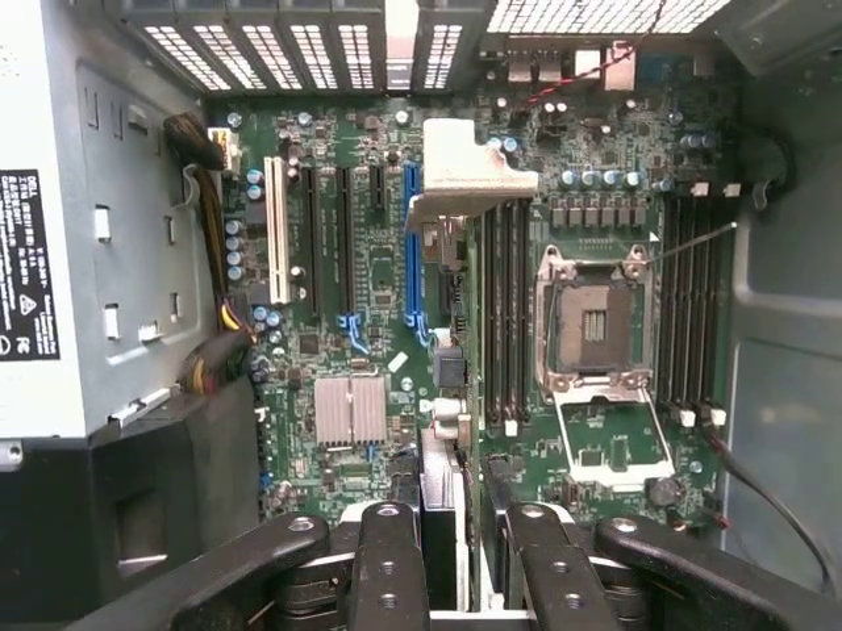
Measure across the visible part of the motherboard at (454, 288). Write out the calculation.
Physical size ≈ 31.7 cm
Endpoints: (229, 285), (726, 292)
Size in the image = √((726 - 229)² + (292 - 285)²) = 497 px
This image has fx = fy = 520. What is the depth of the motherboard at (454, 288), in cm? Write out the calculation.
Distance from the camera = focal length · physical size / size in the image = 520 · 31.7 / 497 = 33.2 cm
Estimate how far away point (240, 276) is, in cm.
31.3
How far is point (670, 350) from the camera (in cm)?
33.8
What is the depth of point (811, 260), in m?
0.28
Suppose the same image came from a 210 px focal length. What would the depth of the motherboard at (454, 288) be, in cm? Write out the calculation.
Distance from the camera = focal length · physical size / size in the image = 210 · 31.7 / 497 = 13.4 cm
